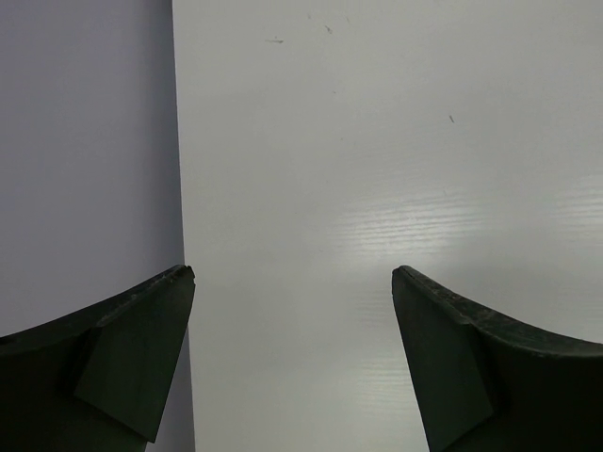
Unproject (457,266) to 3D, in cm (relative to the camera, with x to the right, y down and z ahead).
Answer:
(12.3, 2.9, 29.4)

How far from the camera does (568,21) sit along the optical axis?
272mm

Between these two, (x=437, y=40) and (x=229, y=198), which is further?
(x=229, y=198)

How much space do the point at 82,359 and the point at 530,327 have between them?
10.2 cm

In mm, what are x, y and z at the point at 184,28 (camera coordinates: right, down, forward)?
(-135, -228, 411)

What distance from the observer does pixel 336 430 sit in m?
0.325

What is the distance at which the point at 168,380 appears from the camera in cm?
12.9

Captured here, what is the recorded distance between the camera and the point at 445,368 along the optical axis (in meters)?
0.096

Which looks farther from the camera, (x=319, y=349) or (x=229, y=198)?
(x=229, y=198)

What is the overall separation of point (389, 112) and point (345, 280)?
0.152m

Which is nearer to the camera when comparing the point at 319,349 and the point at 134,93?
the point at 319,349

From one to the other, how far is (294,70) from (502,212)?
229mm

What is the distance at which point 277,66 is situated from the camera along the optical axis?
0.366m

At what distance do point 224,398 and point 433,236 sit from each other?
259 millimetres

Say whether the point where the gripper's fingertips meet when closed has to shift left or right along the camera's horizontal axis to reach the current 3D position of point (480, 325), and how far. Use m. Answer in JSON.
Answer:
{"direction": "right", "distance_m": 0.046}

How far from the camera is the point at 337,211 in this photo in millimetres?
335

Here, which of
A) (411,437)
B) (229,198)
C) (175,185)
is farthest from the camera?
(175,185)

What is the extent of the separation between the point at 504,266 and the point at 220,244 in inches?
10.22

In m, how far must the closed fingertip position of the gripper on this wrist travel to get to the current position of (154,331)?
0.055

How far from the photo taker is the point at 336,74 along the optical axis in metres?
0.342

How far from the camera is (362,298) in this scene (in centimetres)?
32.2

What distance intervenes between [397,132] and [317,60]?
0.108 m

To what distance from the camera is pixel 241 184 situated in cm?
37.4

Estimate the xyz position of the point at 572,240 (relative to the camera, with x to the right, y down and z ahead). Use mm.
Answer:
(195, 7, 265)

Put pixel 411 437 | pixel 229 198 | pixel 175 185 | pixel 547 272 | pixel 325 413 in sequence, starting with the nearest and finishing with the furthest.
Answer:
1. pixel 547 272
2. pixel 411 437
3. pixel 325 413
4. pixel 229 198
5. pixel 175 185

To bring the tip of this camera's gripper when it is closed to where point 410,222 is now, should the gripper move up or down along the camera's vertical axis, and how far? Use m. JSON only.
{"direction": "up", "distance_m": 0.023}

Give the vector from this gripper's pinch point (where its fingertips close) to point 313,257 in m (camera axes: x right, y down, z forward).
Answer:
(0.014, 0.008, 0.192)
